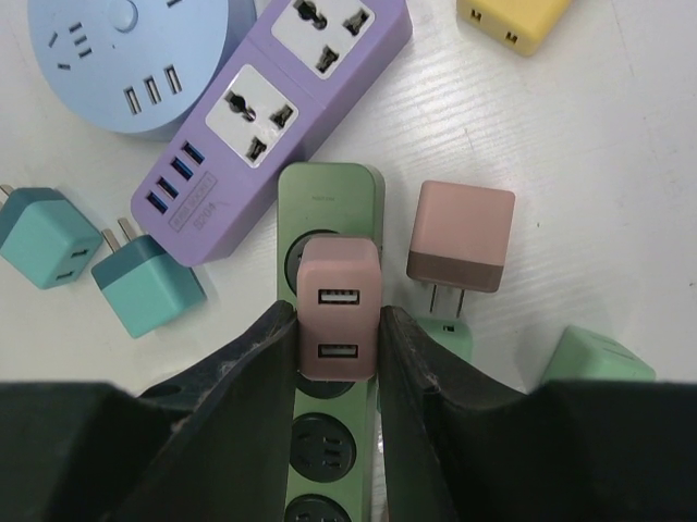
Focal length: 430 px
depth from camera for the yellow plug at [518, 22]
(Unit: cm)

16.6

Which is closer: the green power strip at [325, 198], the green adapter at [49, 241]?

green power strip

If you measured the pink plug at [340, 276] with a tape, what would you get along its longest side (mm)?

49

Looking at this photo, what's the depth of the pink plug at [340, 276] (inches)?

5.1

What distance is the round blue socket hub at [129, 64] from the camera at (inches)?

7.9

